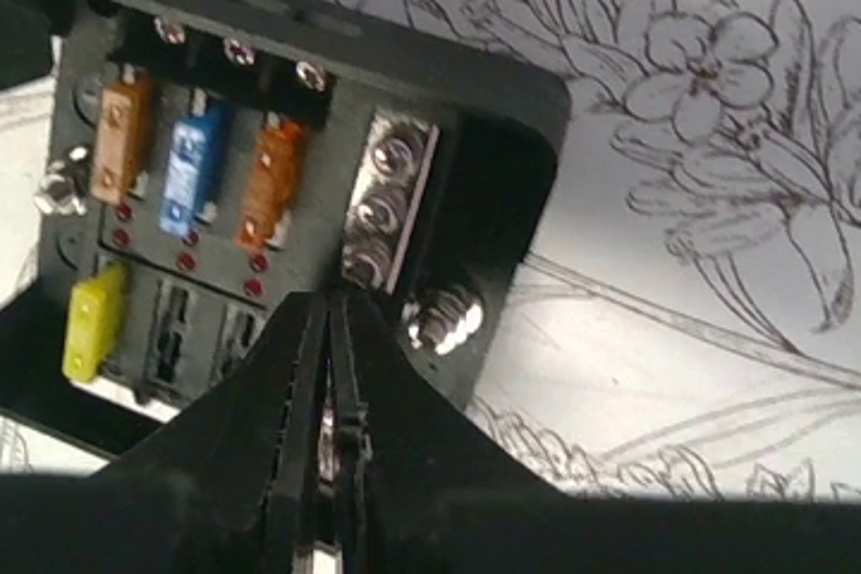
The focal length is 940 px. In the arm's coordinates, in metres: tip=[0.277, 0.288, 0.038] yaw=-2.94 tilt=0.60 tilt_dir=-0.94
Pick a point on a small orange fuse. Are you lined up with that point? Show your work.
Small orange fuse: at (276, 159)
Spot straight below the gripper: (356, 243)
Offset right in the image: about -0.004 m
Offset up in the image: about 0.025 m
Image right, in the arm's axes = (cos(yaw), sin(yaw)) = (cos(-2.94), sin(-2.94)) = (-0.980, -0.200)
Image up, in the arm's axes = (-sin(yaw), cos(yaw)) = (0.200, -0.980)
Move = offset right * image right + offset up * image up = -0.004 * (-0.980, -0.200) + 0.025 * (0.200, -0.980) = (0.009, -0.024) m
New position = tip + move = (0.277, 0.288) + (0.009, -0.024) = (0.286, 0.264) m
Distance to move = sqrt(0.009^2 + (-0.024)^2) = 0.026 m
Lined up (within 0.02 m)? 0.026 >= 0.02, so no
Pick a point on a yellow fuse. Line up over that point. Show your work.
Yellow fuse: at (96, 309)
Spot straight below the gripper: (356, 243)
Offset right in the image: about -0.039 m
Offset up in the image: about -0.004 m
Image right, in the arm's axes = (cos(yaw), sin(yaw)) = (cos(-2.94), sin(-2.94)) = (-0.980, -0.200)
Image up, in the arm's axes = (-sin(yaw), cos(yaw)) = (0.200, -0.980)
Move = offset right * image right + offset up * image up = -0.039 * (-0.980, -0.200) + (-0.004) * (0.200, -0.980) = (0.037, 0.012) m
New position = tip + move = (0.277, 0.288) + (0.037, 0.012) = (0.314, 0.300) m
Distance to move = sqrt(0.037^2 + 0.012^2) = 0.039 m
Lined up already (within 0.02 m)? 0.039 >= 0.02, so no
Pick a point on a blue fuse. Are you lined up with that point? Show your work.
Blue fuse: at (197, 149)
Spot straight below the gripper: (356, 243)
Offset right in the image: about -0.016 m
Offset up in the image: about 0.027 m
Image right, in the arm's axes = (cos(yaw), sin(yaw)) = (cos(-2.94), sin(-2.94)) = (-0.980, -0.200)
Image up, in the arm's axes = (-sin(yaw), cos(yaw)) = (0.200, -0.980)
Move = offset right * image right + offset up * image up = -0.016 * (-0.980, -0.200) + 0.027 * (0.200, -0.980) = (0.021, -0.023) m
New position = tip + move = (0.277, 0.288) + (0.021, -0.023) = (0.298, 0.265) m
Distance to move = sqrt(0.021^2 + (-0.023)^2) = 0.031 m
Lined up (within 0.02 m)? 0.031 >= 0.02, so no
